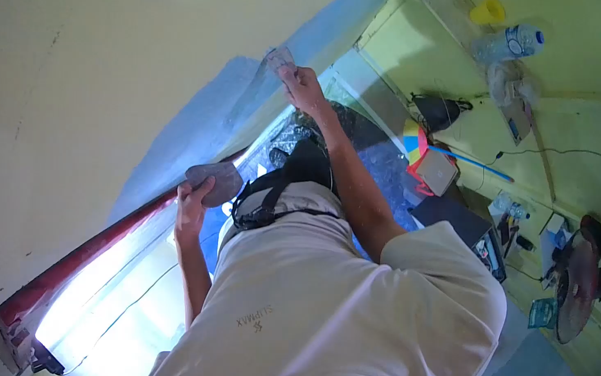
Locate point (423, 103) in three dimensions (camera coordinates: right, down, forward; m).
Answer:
(0.859, -0.567, 1.511)

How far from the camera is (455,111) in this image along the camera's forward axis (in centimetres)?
116.6

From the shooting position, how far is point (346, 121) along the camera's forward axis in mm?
1975

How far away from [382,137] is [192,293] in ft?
6.251

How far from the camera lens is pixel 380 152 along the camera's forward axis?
2021mm

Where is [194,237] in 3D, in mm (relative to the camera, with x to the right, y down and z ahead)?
(-204, 97, 451)

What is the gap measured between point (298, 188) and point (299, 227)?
0.126 m

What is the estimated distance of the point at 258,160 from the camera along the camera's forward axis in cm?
200.6

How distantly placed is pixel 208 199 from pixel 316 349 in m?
0.395

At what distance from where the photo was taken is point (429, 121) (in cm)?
157.4

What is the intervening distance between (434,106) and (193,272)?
155.5 centimetres

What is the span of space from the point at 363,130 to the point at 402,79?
550 millimetres

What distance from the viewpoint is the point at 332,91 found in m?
1.901

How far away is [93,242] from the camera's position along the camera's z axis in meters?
0.369

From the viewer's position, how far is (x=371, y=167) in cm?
207.0

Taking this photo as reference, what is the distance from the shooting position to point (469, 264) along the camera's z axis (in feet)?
0.669

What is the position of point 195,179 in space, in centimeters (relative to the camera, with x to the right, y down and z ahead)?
(-21.2, -1.6, 47.6)
